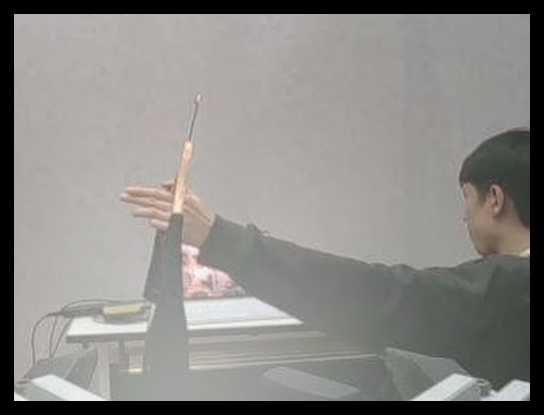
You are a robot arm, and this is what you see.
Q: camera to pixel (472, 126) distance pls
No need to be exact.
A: The camera depth at pixel (472, 126) is 1.9 metres.
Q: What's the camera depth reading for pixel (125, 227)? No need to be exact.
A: From where the picture was taken, pixel (125, 227) is about 2.1 metres away.
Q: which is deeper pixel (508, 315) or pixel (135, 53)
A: Between pixel (508, 315) and pixel (135, 53), the greater distance from the camera belongs to pixel (135, 53).
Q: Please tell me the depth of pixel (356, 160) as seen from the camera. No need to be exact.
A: The range from the camera to pixel (356, 160) is 2.4 metres.
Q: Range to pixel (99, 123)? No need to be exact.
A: As far as I can tell, pixel (99, 123) is 2.1 metres from the camera.
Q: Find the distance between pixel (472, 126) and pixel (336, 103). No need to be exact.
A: The actual distance between pixel (472, 126) and pixel (336, 103) is close to 0.6 metres.
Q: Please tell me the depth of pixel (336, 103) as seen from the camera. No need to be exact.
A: Pixel (336, 103) is at a depth of 2.3 metres.
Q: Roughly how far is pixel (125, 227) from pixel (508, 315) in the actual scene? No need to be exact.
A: The estimated distance from pixel (508, 315) to pixel (125, 227) is 1.5 metres.
